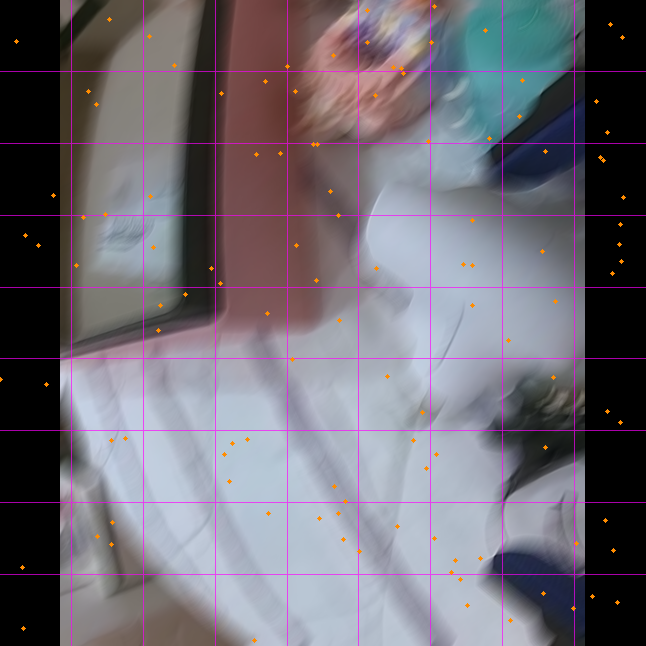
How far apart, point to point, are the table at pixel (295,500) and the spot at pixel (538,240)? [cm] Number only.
13.1
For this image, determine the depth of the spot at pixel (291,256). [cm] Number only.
15.5
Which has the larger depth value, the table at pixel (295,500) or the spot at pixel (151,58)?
spot at pixel (151,58)
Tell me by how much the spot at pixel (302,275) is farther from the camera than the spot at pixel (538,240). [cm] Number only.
7.3
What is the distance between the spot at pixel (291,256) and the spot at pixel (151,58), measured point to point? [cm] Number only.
22.2
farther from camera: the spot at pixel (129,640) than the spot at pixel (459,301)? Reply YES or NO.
YES
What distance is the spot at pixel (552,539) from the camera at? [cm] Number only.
10.6
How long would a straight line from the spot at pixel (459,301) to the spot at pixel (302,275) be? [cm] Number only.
7.8
